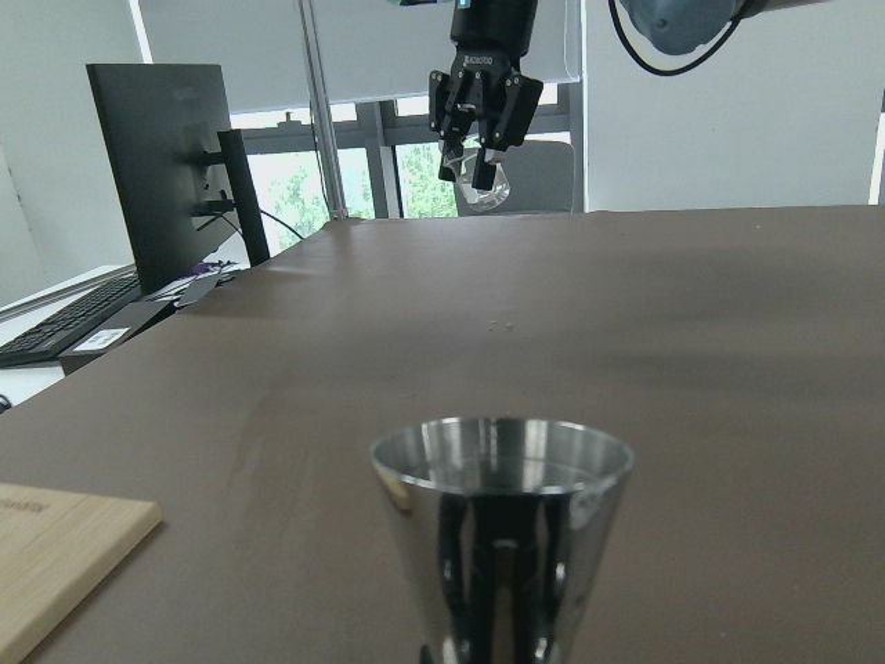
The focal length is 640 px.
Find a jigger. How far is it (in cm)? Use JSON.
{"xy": [502, 504], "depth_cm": 10.1}
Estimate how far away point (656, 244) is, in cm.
104.9
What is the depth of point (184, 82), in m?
1.09
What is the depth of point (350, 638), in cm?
37.3
